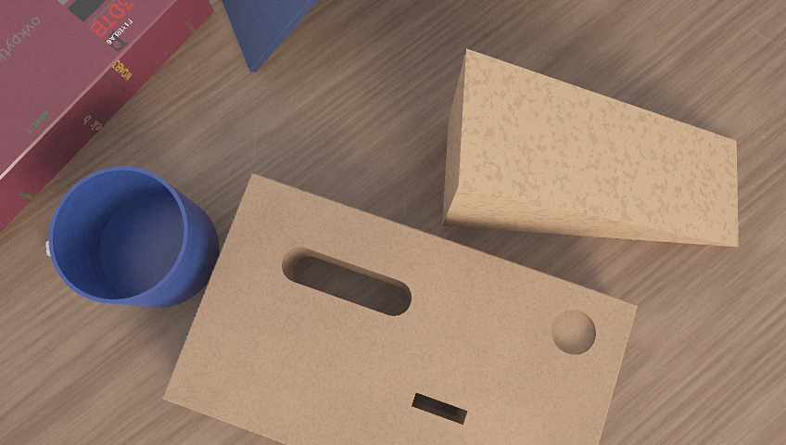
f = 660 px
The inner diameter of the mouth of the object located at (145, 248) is 1.9 inches.
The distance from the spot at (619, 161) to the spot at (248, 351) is 6.5 inches.
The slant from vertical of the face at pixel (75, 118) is 0 deg.
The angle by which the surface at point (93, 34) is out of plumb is 90 deg.
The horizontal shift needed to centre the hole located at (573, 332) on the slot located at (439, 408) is 2.4 inches.
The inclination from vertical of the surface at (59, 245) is 1 deg.
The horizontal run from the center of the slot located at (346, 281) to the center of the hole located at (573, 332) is 3.6 inches.
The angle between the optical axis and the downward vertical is 10 deg.
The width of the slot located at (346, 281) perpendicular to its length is 0.6 inches.
